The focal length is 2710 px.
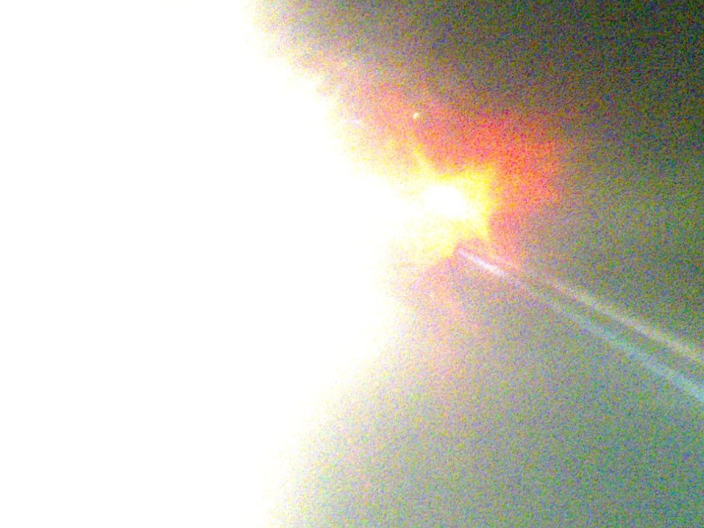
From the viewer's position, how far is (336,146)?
23211 mm

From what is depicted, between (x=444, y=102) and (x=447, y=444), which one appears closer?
(x=447, y=444)

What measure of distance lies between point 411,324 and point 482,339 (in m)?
0.65

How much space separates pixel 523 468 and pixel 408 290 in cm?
1083

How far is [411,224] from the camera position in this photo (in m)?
23.2

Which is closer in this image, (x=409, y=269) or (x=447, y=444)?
(x=447, y=444)

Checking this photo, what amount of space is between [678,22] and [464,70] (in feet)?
80.1

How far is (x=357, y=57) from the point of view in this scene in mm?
23273

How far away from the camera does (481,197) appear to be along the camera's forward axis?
76.6 feet

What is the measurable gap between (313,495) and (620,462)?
198 centimetres

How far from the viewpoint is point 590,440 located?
1373 cm

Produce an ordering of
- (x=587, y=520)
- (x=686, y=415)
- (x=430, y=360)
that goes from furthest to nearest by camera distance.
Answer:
1. (x=430, y=360)
2. (x=686, y=415)
3. (x=587, y=520)

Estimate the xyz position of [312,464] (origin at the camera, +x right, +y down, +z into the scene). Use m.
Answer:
(-0.19, 0.95, 12.99)

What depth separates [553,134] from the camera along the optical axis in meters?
23.2

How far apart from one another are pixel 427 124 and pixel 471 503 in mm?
11965

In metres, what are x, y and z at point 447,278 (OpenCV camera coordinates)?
(0.81, 0.12, 23.27)

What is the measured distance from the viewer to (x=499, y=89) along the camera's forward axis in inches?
912

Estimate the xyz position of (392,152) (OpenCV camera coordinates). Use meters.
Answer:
(0.34, -0.94, 23.20)

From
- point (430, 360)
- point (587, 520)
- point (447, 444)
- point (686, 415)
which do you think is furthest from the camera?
point (430, 360)

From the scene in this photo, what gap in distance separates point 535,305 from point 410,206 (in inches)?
53.8

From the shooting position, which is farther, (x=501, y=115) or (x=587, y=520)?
(x=501, y=115)

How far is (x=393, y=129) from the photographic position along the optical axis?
2323 cm

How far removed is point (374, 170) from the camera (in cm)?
2318
